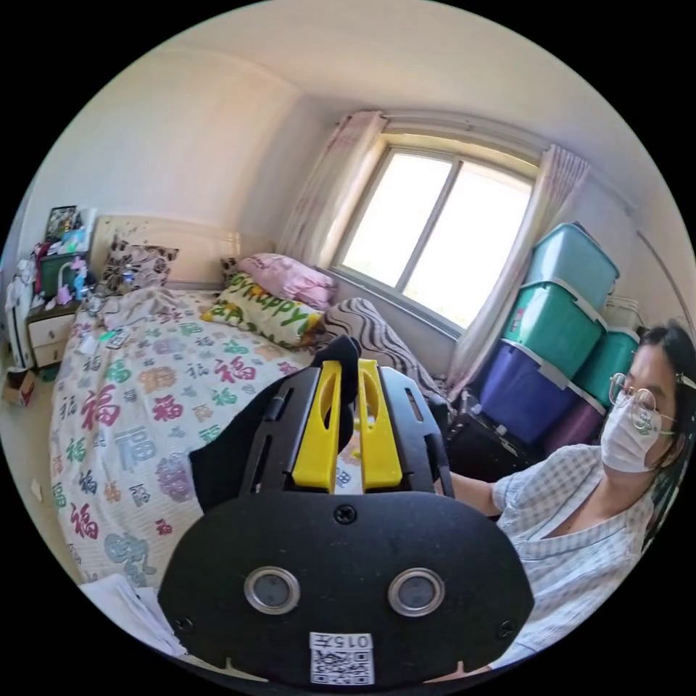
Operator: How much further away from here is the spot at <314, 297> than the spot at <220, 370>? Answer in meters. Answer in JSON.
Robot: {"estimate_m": 0.78}
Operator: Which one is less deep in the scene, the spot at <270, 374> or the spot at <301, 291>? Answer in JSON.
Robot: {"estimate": "spot at <270, 374>"}
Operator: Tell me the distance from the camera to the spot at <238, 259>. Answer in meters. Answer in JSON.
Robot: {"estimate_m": 2.11}
